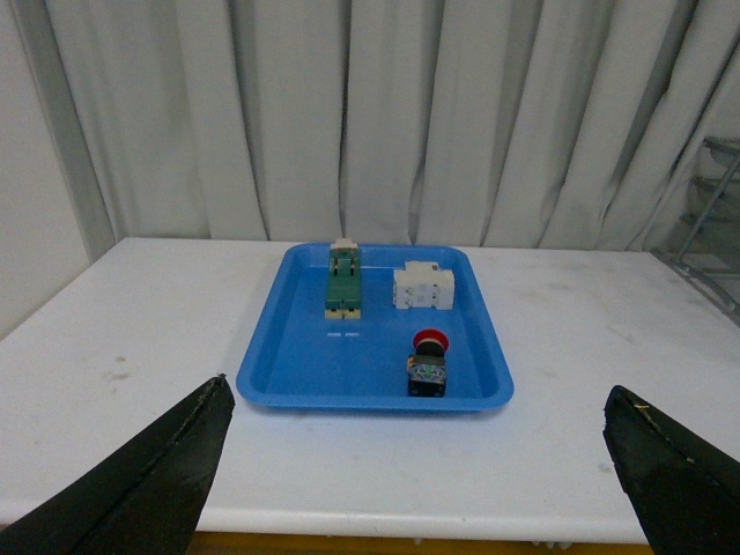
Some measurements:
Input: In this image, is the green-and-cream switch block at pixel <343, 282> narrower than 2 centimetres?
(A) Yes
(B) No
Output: B
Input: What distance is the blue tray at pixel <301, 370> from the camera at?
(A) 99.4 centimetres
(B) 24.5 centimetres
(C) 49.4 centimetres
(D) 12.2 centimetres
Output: C
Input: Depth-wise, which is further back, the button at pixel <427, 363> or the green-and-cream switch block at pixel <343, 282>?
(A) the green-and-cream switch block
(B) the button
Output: A
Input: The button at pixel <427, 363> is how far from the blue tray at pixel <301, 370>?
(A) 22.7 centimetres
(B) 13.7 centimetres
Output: B
